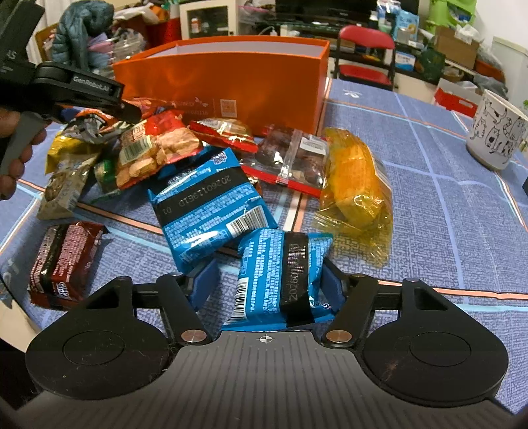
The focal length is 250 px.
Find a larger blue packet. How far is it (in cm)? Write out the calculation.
Location: (208, 205)
Opposite edges: (163, 229), (253, 184)
Size in pixels = √((253 − 163)² + (229 − 184)²) = 101 px
Actual size ≈ 6.8 cm
Distance from the camera = focal length × actual size ÷ size in pixels = 250 × 6.8 ÷ 101 = 16.8 cm
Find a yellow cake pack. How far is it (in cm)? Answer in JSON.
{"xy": [353, 185], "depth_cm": 16.8}
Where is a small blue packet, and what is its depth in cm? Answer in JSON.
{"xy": [280, 271], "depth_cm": 11.8}
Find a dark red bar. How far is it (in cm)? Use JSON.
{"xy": [63, 257], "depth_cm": 13.5}
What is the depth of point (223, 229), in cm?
15.1
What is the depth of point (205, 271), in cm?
10.9
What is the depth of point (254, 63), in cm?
22.4
